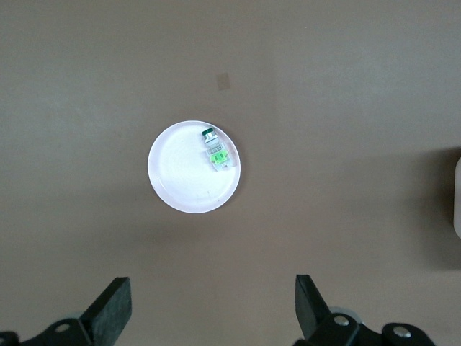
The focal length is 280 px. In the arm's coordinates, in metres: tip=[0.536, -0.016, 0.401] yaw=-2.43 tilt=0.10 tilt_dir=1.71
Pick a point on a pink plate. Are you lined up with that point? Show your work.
Pink plate: pixel (172, 173)
Where the gripper would land: (238, 172)
Offset right in the image ≈ -0.135 m
Offset up in the image ≈ 0.000 m
Image right, in the arm's axes = (cos(yaw), sin(yaw)) = (cos(-2.43), sin(-2.43)) = (-0.757, -0.653)
Image up, in the arm's axes = (-sin(yaw), cos(yaw)) = (0.653, -0.757)
Move = offset right * image right + offset up * image up = -0.135 * (-0.757, -0.653) + 0.000 * (0.653, -0.757) = (0.102, 0.088) m
Goal = tip + move = (0.536, -0.016) + (0.102, 0.088) = (0.638, 0.072) m
Length of the move = sqrt(0.102^2 + 0.088^2) = 0.135 m
Lined up (within 0.02 m)? 0.135 >= 0.02, so no
